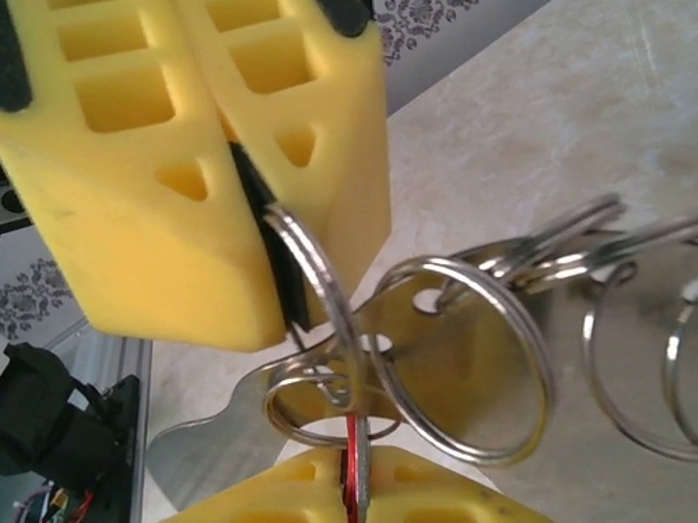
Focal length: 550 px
Prompt: Hey, which is nearer the camera, the spot at [487, 24] or the spot at [225, 340]?
Response: the spot at [225, 340]

Prompt: Is the red key near [355, 467] less than 10 centimetres away from where the picture was taken?
Response: yep

Prompt: Figure out whether the spot at [465, 190] or the spot at [372, 80] is nearer the camera.
Response: the spot at [372, 80]

